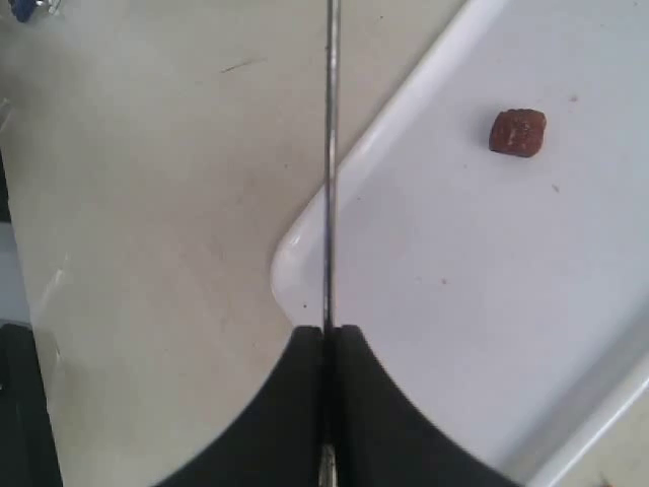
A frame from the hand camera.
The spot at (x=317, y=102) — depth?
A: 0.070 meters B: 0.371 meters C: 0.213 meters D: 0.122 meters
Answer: B
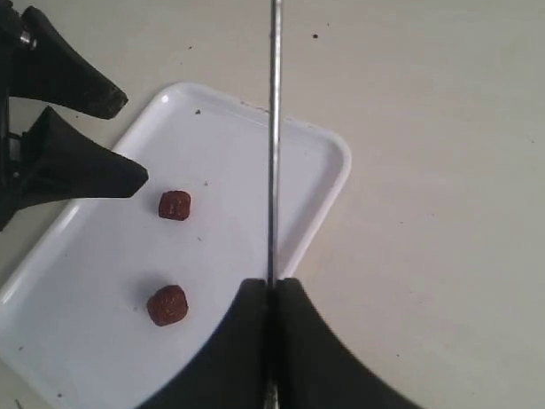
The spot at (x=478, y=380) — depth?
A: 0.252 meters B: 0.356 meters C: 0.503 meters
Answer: A
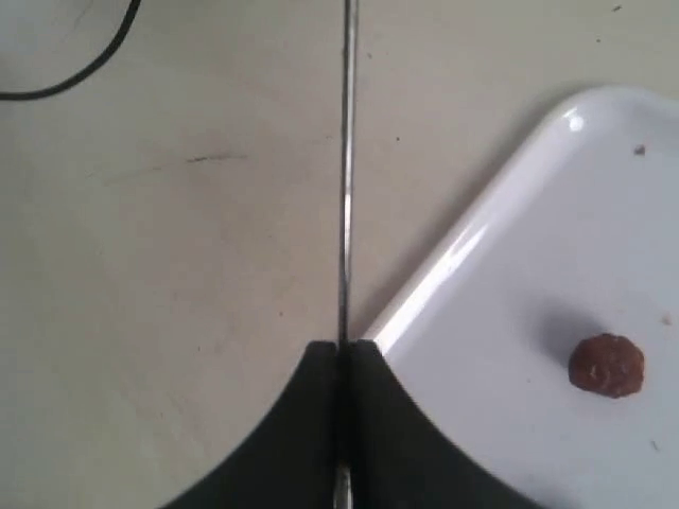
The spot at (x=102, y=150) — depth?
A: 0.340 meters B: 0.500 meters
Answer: B
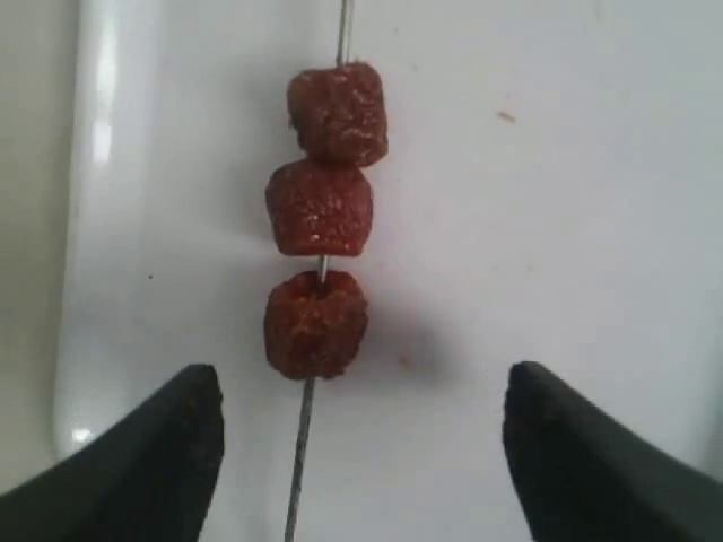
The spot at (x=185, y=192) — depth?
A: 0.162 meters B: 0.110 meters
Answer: A
